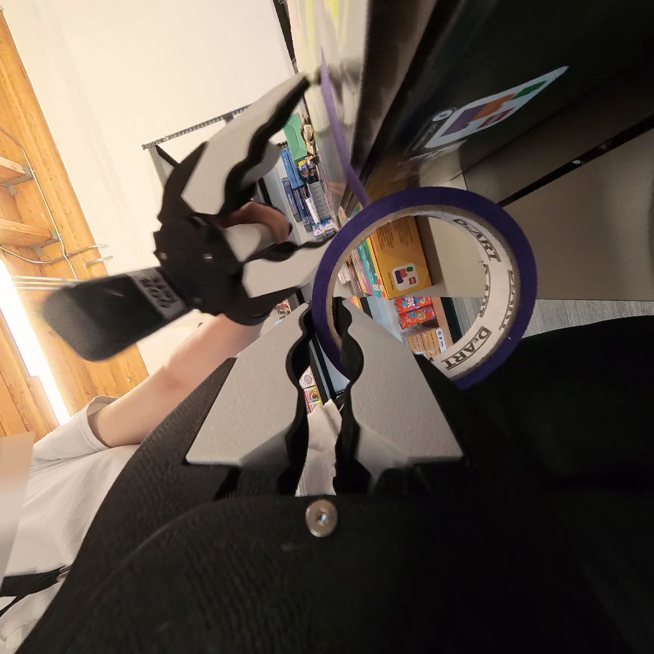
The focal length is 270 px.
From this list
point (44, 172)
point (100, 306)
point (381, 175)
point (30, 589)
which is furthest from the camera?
point (44, 172)

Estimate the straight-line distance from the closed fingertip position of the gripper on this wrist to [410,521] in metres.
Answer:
0.115

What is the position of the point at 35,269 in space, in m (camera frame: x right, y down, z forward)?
(-2.792, -0.546, 2.626)

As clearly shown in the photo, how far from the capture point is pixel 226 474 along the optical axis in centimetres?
6.1

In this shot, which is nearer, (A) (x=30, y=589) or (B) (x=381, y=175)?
(B) (x=381, y=175)

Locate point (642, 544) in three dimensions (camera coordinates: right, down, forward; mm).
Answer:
(220, 151, 191)

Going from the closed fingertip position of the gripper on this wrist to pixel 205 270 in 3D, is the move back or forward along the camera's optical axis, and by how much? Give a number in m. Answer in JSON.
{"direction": "forward", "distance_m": 0.048}

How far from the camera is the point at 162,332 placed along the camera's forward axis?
2.828 metres

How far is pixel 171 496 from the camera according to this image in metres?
0.057

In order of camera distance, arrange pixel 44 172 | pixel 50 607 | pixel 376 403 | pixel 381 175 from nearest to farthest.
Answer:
pixel 50 607 → pixel 376 403 → pixel 381 175 → pixel 44 172

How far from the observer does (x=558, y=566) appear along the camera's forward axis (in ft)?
0.155

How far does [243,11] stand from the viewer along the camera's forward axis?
2428 millimetres

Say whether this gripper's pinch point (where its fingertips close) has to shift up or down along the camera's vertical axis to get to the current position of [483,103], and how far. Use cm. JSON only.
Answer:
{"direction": "up", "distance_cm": 5.3}

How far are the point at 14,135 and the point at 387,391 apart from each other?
425.6 cm

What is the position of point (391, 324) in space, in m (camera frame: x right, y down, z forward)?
(0.607, -0.027, 2.595)

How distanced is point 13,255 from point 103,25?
7.345ft

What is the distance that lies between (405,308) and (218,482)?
2.314 meters

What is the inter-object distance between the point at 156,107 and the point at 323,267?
3.533 metres

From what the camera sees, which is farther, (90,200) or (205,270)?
(90,200)

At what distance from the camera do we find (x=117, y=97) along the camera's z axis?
2550 millimetres

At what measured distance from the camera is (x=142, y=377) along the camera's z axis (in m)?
2.808

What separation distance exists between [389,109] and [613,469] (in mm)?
342

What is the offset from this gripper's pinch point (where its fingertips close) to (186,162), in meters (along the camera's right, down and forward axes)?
(-0.085, -0.088, 0.017)

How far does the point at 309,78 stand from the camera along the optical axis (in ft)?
0.452

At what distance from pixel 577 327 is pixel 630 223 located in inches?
11.14

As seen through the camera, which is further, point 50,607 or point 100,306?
point 100,306

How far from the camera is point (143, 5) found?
2.454 meters
